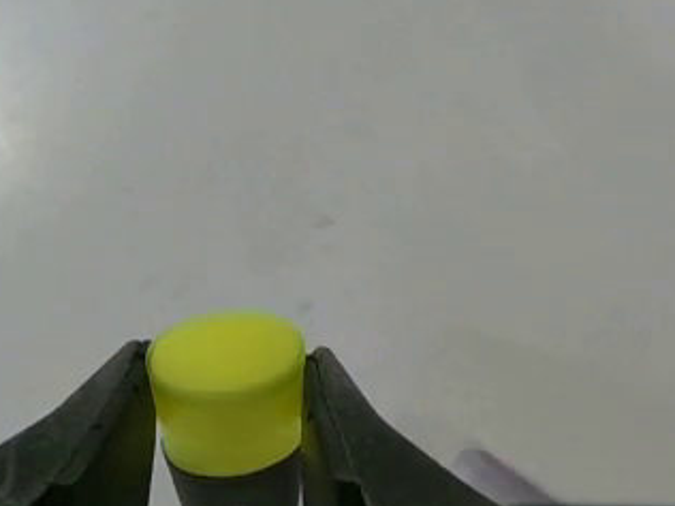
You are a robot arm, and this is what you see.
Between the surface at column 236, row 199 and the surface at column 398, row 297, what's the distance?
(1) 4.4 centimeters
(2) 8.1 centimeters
(2) 8.1 centimeters
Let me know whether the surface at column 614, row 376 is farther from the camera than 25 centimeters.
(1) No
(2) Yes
(2) Yes
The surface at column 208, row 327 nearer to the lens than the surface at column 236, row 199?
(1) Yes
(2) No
(1) Yes
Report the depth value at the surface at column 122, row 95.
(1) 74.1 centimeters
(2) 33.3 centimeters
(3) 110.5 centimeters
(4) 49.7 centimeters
(2) 33.3 centimeters
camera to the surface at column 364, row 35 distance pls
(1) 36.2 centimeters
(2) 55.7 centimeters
(1) 36.2 centimeters
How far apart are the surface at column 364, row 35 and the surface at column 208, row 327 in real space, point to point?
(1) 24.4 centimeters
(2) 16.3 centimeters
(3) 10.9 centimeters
(1) 24.4 centimeters
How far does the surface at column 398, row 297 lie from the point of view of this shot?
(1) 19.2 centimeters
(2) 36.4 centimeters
(2) 36.4 centimeters
